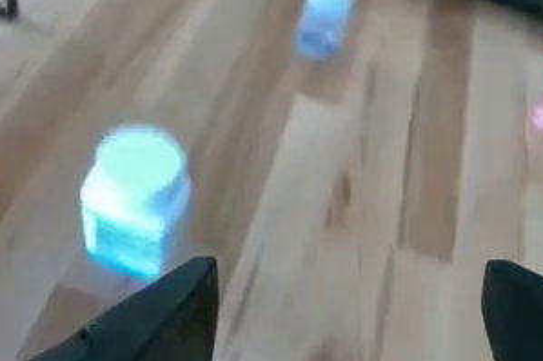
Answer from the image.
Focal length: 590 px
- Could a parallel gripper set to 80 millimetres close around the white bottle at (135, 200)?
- Yes
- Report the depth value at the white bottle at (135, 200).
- Around 10.5 inches
